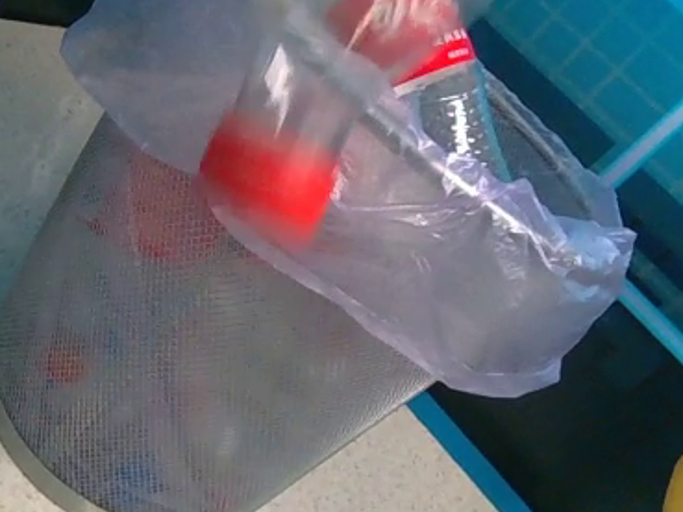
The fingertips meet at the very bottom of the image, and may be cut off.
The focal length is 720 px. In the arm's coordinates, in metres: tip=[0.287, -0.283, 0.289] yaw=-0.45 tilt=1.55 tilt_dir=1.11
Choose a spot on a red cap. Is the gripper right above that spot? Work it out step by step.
Red cap: pixel (278, 180)
Spot straight below the gripper: below the picture
Gap right in the picture ~ 0.008 m
Gap up in the picture ~ 0.152 m
Picture right, in the arm's axes = (cos(yaw), sin(yaw)) = (cos(-0.45), sin(-0.45)) = (0.900, -0.435)
Picture up, in the arm's axes = (-sin(yaw), cos(yaw)) = (0.435, 0.900)
Move = gap right * picture right + gap up * picture up = 0.008 * (0.900, -0.435) + 0.152 * (0.435, 0.900) = (0.073, 0.133) m
New position = tip + move = (0.287, -0.283) + (0.073, 0.133) = (0.360, -0.150) m
Length of the move = sqrt(0.073**2 + 0.133**2) = 0.152 m
Lined up (within 0.02 m)? 0.152 >= 0.02, so no
